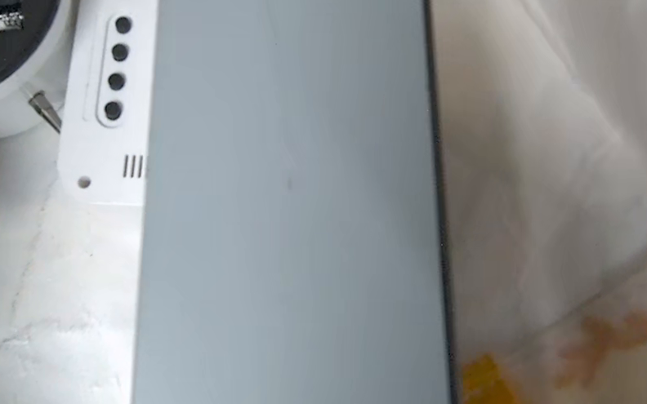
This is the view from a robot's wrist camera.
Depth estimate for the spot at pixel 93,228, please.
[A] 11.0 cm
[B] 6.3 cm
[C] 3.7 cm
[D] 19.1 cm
[D]
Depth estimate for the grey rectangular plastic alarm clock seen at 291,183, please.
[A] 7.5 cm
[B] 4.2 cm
[A]
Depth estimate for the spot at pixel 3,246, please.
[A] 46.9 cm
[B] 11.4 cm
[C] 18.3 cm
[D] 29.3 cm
[C]
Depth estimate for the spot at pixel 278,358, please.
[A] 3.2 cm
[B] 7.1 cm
[B]
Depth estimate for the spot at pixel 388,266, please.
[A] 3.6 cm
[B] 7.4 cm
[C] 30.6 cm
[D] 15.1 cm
[B]
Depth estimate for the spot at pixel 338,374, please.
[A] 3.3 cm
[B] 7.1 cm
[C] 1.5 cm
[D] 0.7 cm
[B]
